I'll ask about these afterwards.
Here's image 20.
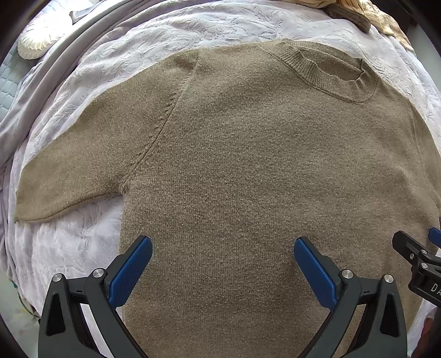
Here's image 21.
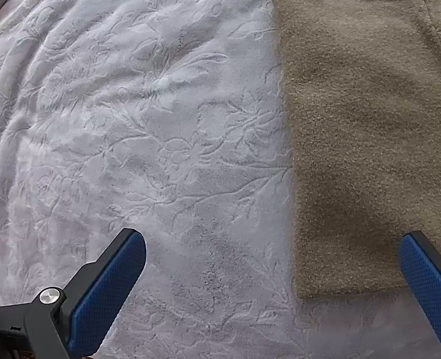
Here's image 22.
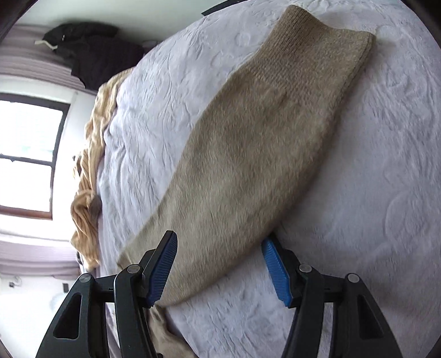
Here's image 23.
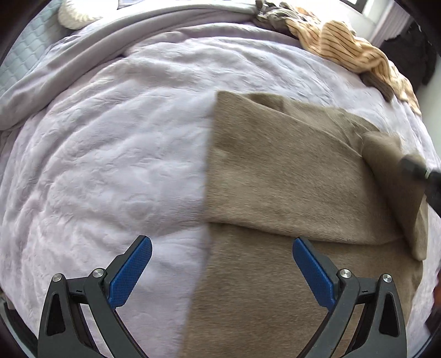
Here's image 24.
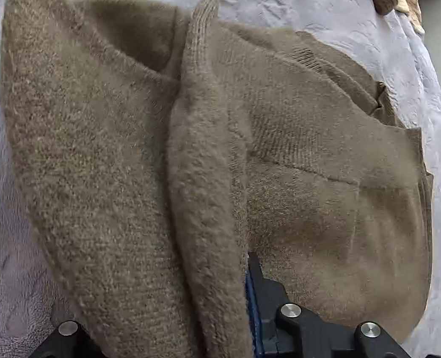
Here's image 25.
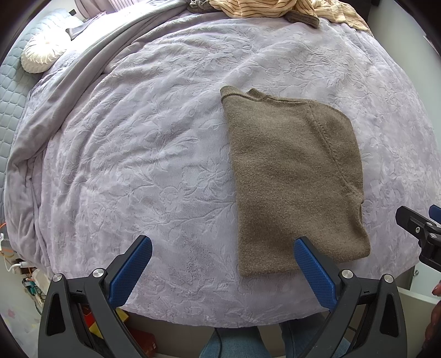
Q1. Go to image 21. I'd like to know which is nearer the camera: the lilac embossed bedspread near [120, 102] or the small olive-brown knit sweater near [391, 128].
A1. It's the small olive-brown knit sweater.

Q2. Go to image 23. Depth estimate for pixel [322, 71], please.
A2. 25.6cm or so.

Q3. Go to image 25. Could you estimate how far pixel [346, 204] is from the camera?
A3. 20.5cm, roughly.

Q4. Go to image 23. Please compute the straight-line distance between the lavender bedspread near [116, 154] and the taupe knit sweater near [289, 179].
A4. 19.7cm

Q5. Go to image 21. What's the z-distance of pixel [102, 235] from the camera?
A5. Somewhere near 29.1cm.

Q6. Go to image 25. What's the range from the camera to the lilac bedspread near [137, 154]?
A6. It's about 29.2cm away.

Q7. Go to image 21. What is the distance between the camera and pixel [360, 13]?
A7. It's about 22.6cm away.

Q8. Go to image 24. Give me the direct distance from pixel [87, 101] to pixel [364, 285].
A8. They're about 21.2cm apart.

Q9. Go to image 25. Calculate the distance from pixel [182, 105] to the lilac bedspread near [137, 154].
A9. They're about 12.8cm apart.

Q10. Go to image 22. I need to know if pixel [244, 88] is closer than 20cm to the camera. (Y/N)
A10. Y

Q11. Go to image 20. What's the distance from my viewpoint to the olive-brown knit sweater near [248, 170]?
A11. Depth: 12.0cm.

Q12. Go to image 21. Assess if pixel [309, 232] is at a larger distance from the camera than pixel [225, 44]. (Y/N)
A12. N

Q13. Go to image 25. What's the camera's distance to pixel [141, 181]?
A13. Maybe 27.8cm.

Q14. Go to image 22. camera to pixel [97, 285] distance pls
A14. About 6.1cm from the camera.

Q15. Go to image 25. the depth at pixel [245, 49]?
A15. Roughly 32.3cm from the viewpoint.

